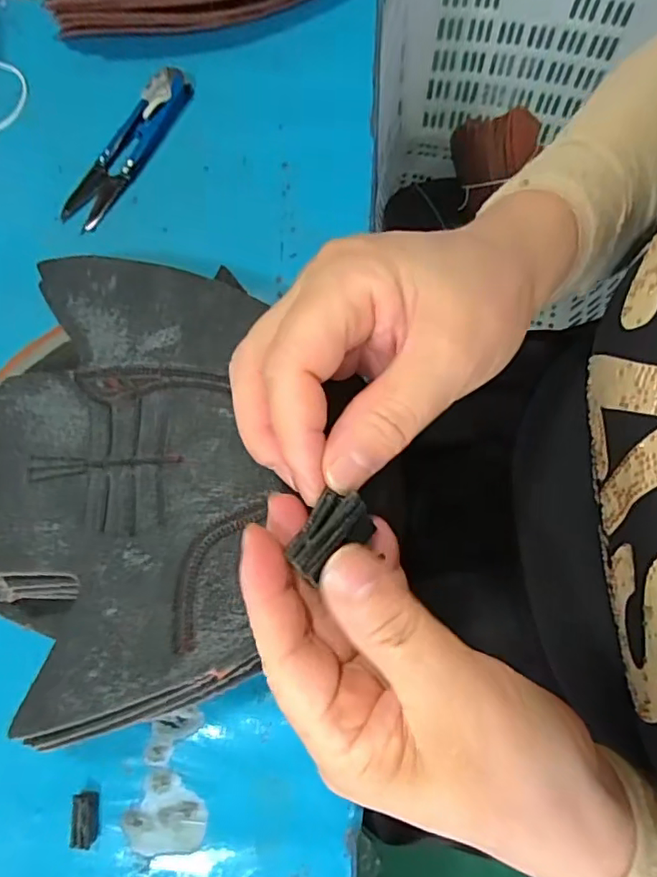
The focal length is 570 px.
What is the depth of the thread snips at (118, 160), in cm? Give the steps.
Endpoints: (188, 78), (82, 229)
Actual size ≈ 10.2 cm
Size in the image = √((188 - 82)² + (229 - 78)²) = 184 px
Distance from the camera = focal length · actual size / size in the image = 570 · 10.2 / 184 = 31.6 cm
